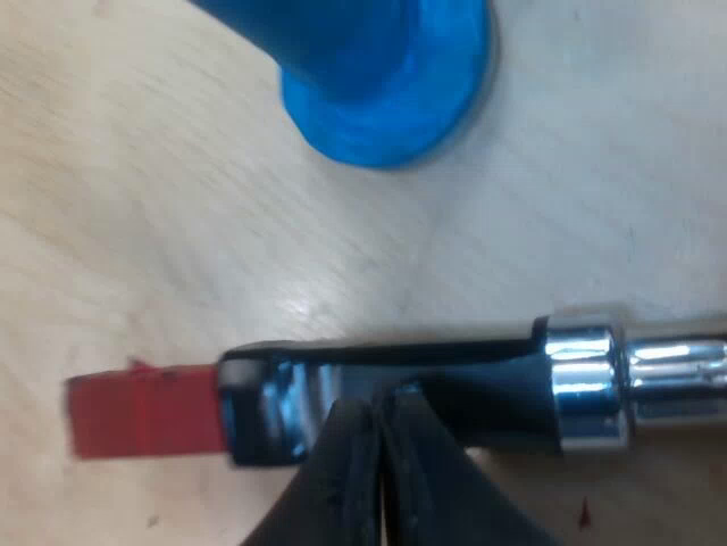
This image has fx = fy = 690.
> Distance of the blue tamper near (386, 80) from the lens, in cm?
13.5cm
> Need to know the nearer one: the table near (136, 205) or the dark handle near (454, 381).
the dark handle
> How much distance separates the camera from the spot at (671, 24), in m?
0.133m
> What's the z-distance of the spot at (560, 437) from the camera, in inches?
4.6in
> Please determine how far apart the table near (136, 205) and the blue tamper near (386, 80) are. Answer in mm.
92mm
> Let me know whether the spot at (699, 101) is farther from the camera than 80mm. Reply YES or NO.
YES
